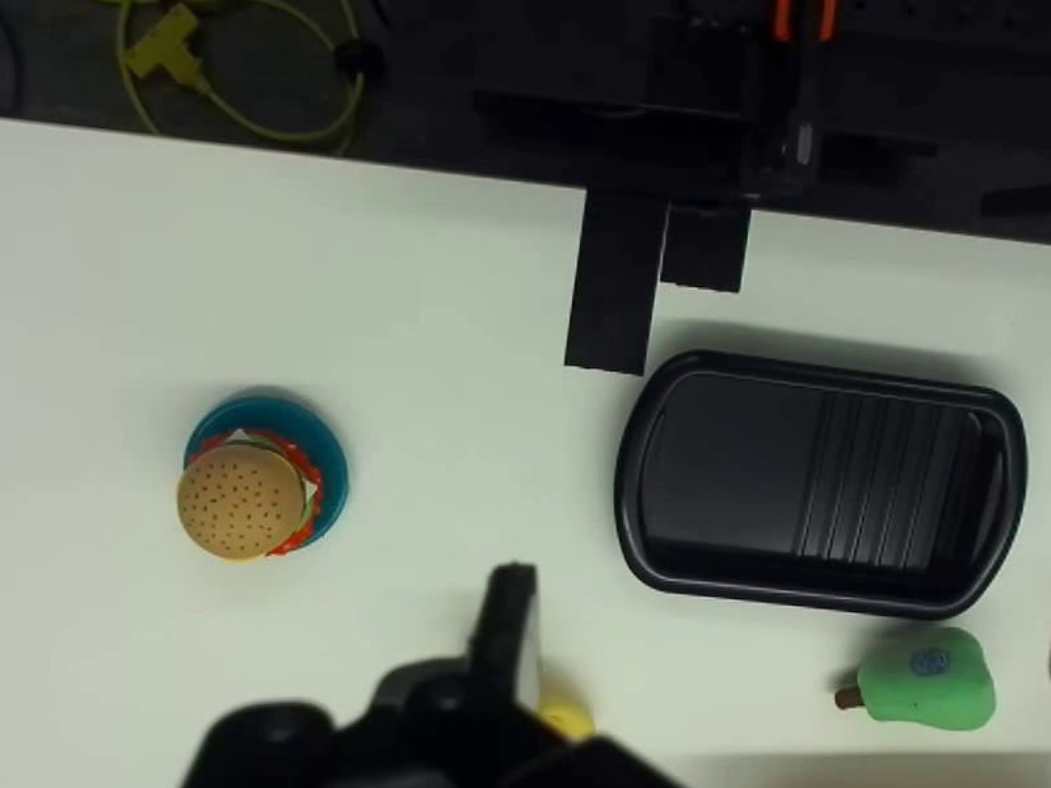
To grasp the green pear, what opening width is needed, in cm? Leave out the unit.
8.4

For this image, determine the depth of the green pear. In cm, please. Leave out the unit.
60.7

